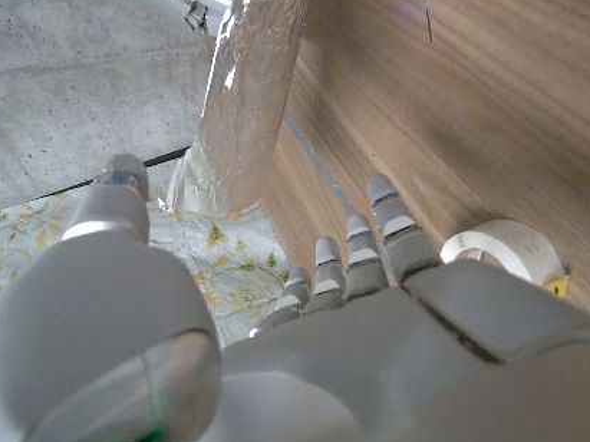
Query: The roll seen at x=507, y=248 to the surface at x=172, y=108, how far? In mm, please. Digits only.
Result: 832
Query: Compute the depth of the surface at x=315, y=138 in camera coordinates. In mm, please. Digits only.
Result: 429
